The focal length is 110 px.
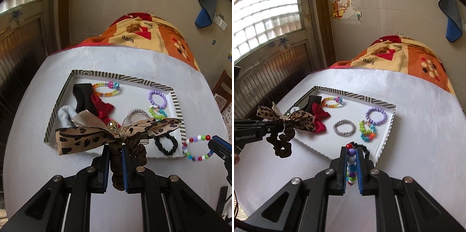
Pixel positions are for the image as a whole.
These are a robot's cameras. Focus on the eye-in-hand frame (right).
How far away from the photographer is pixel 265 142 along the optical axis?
0.975 feet

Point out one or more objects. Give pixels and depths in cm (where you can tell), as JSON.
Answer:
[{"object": "round white table", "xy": [426, 124], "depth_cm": 30.0}, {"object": "purple bracelet", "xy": [376, 116]}, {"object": "tray", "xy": [353, 95], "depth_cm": 37.9}, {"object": "red bow", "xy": [319, 116], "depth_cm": 33.5}, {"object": "wooden wall panel", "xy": [265, 67], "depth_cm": 39.0}, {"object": "multicoloured bead bracelet", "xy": [351, 160]}]

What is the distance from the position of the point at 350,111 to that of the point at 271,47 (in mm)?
524

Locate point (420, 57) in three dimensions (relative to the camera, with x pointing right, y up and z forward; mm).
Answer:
(372, 316, 432)

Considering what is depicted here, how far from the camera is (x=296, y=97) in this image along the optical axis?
448 mm

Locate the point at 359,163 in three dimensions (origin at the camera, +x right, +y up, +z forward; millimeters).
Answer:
(9, -41, 90)

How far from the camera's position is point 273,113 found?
0.185m

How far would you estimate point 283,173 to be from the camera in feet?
0.749

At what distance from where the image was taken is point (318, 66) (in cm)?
74.8

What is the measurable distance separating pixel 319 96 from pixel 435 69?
1.871 ft

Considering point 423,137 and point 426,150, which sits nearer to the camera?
point 426,150

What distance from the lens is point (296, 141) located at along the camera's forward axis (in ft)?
0.970

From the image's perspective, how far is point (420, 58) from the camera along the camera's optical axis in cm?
42.9

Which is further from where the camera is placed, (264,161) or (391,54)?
(391,54)

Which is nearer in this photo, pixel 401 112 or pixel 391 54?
pixel 401 112

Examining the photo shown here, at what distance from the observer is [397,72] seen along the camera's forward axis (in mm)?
393

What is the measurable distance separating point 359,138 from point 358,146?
3.3 cm

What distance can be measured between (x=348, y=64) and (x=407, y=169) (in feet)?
1.580
